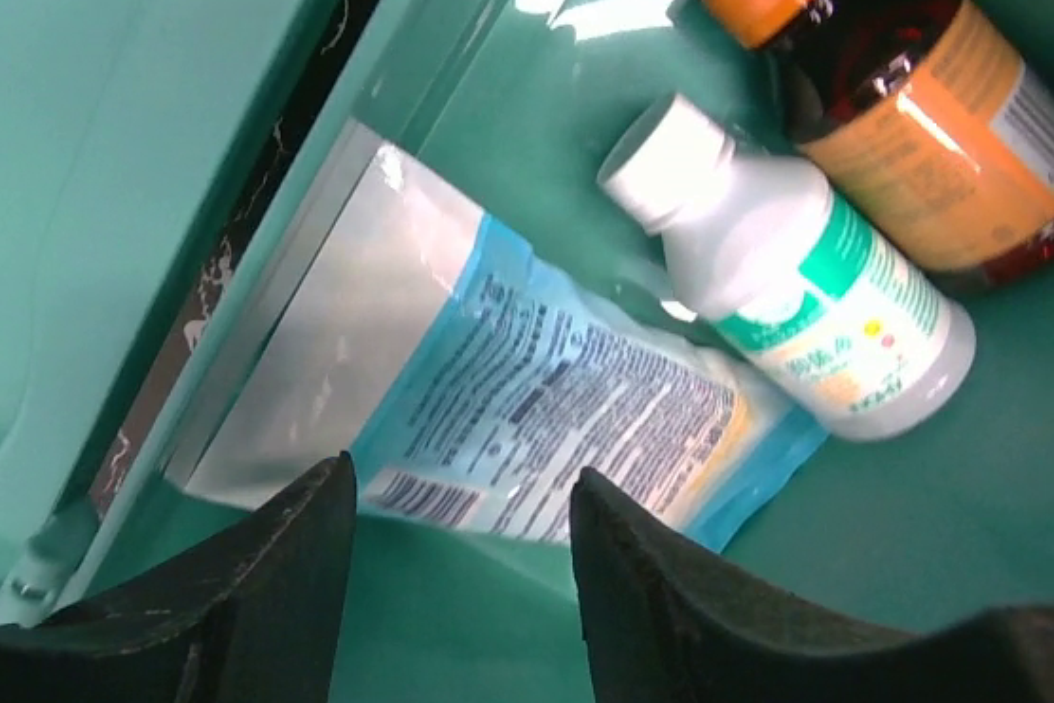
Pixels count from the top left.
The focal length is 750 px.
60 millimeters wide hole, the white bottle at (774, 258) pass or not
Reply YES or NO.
YES.

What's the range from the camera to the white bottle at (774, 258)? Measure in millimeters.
170 millimeters or so.

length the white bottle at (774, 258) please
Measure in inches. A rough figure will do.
Around 4 inches long.

